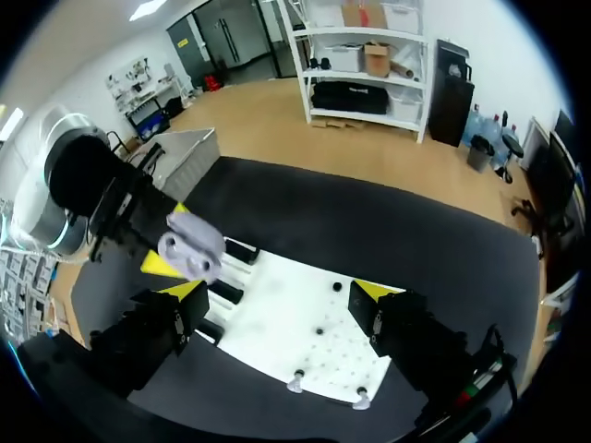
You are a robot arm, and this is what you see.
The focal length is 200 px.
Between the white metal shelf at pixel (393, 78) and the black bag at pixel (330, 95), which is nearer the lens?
the white metal shelf

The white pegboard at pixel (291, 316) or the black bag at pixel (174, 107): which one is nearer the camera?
the white pegboard

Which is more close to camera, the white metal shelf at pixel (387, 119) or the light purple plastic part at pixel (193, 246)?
Going with the light purple plastic part.

